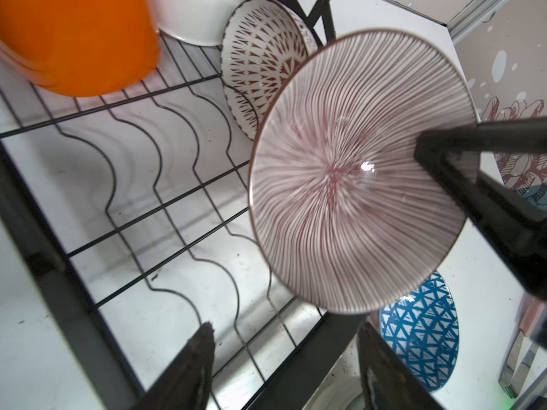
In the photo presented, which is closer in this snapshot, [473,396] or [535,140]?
[535,140]

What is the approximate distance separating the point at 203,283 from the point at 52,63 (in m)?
0.18

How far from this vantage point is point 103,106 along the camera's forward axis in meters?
0.20

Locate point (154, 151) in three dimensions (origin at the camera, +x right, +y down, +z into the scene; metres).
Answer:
(-0.103, -0.043, 0.205)

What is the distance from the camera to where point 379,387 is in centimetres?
7.3

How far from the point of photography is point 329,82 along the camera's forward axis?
0.342 feet

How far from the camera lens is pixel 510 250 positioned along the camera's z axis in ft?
0.30

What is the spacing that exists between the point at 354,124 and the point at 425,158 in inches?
1.62

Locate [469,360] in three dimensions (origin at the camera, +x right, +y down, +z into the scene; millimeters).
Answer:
(283, 209, 323)

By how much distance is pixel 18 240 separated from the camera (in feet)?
0.39

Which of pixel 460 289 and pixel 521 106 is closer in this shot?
pixel 460 289

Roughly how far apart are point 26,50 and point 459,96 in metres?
0.25

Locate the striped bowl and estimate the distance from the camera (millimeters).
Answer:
(348, 178), 143 millimeters

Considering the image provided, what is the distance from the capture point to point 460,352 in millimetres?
319

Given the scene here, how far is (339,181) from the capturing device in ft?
0.47

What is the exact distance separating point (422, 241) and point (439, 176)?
0.114 ft

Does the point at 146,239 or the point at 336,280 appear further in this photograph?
the point at 146,239

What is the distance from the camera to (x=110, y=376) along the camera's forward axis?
0.14m
